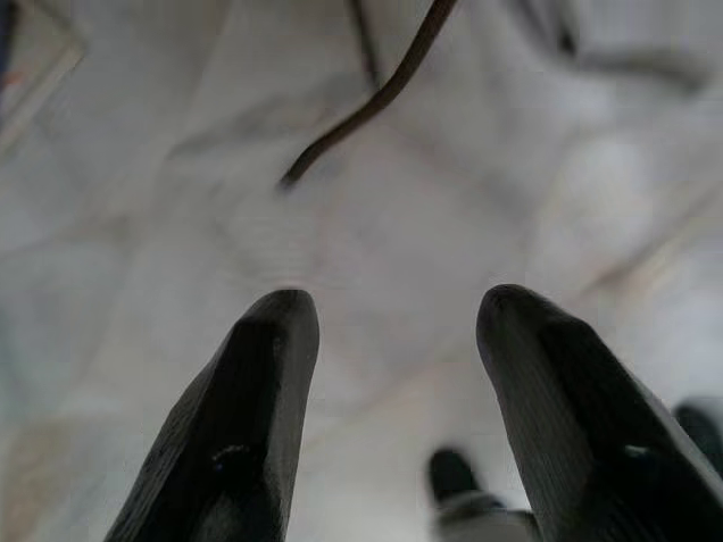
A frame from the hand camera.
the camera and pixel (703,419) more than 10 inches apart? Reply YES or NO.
YES
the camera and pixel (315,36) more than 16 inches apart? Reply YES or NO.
YES
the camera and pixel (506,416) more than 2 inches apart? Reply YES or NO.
YES
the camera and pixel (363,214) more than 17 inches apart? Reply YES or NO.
YES
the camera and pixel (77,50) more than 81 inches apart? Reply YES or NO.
NO
